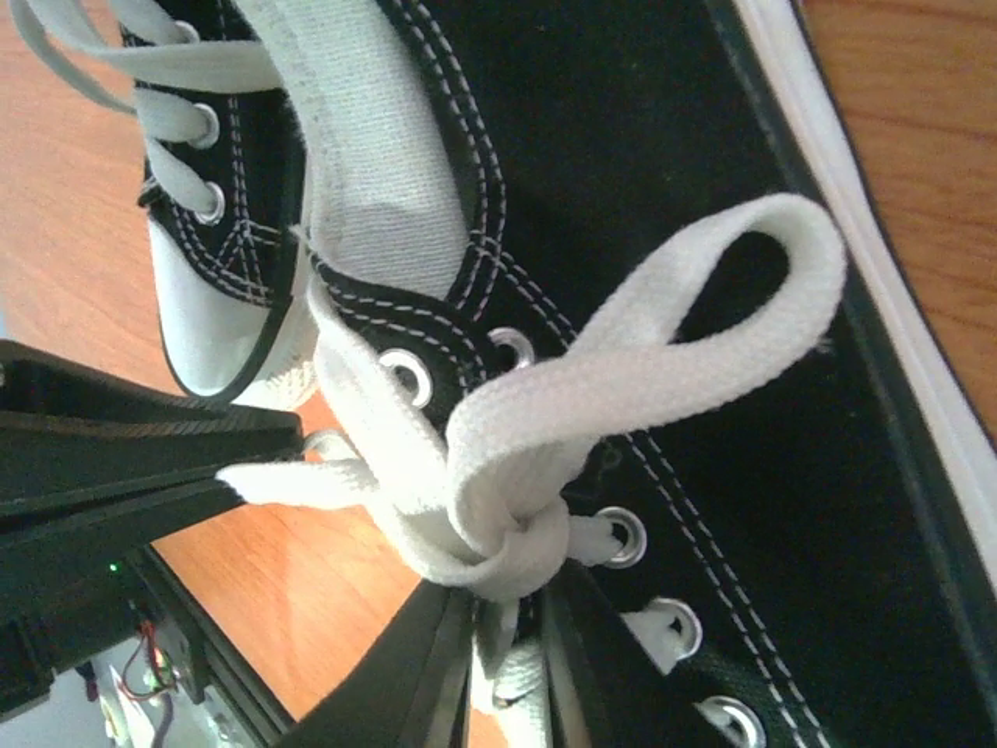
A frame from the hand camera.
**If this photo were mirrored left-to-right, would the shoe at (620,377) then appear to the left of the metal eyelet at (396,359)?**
yes

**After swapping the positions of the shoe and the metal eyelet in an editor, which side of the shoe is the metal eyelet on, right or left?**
right

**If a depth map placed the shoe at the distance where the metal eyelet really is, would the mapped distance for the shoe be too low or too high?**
too high

